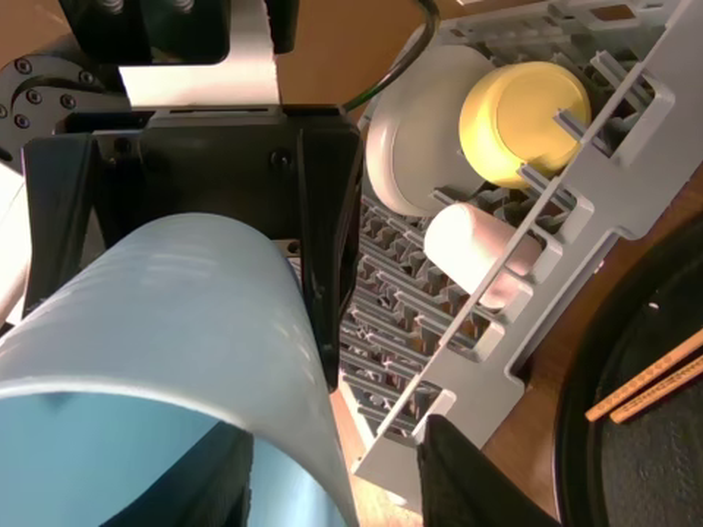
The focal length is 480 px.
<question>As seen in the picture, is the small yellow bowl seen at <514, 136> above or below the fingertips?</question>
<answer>Above</answer>
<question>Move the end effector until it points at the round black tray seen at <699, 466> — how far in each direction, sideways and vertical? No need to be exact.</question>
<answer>0.23 meters to the right and 0.16 meters down</answer>
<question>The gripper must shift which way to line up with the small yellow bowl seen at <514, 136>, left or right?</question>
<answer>Right</answer>
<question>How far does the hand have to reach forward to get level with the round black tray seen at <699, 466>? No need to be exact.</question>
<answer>0.14 meters</answer>
